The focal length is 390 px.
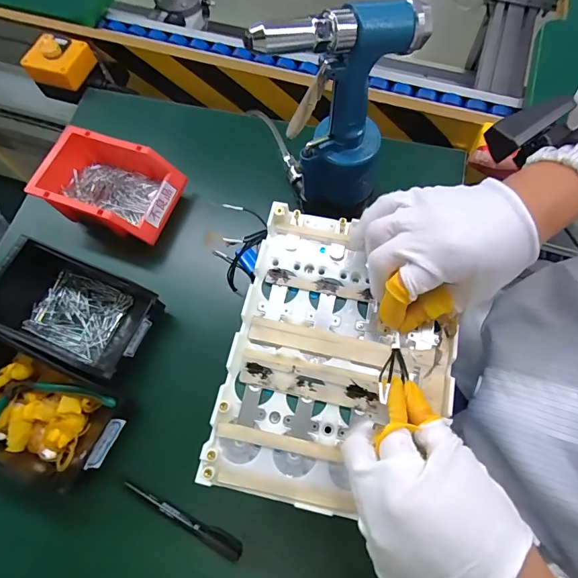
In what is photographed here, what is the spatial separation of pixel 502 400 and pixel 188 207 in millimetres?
465

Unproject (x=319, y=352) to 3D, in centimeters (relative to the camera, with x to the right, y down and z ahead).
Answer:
(2.6, 5.2, 32.0)

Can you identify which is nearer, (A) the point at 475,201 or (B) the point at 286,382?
(A) the point at 475,201

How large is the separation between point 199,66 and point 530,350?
62.2 centimetres

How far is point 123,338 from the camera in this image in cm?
50.9

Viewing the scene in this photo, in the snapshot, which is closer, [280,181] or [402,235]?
[402,235]

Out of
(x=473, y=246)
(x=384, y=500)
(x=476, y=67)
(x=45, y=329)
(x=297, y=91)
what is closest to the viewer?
(x=384, y=500)

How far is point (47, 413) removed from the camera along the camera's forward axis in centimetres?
44.7

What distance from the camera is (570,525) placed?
0.865 feet

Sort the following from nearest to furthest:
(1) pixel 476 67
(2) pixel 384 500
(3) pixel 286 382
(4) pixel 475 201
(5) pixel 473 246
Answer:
(2) pixel 384 500 < (5) pixel 473 246 < (4) pixel 475 201 < (3) pixel 286 382 < (1) pixel 476 67

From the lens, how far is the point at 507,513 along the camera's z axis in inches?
8.78

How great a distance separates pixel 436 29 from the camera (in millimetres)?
971

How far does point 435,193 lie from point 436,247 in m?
0.062

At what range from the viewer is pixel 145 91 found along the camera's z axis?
0.728 m

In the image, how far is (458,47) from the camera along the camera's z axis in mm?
1026

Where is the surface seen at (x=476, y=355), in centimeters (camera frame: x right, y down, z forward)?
(21.1, 7.4, 42.6)

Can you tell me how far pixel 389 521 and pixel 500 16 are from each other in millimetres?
1053

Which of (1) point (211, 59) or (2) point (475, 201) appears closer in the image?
(2) point (475, 201)

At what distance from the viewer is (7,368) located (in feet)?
1.518

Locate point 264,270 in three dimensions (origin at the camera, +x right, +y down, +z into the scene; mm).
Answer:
(-21, -17, 348)

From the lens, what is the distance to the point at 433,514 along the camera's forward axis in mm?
210

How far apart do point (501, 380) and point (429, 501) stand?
158 millimetres

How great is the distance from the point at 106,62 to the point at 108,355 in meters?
0.532
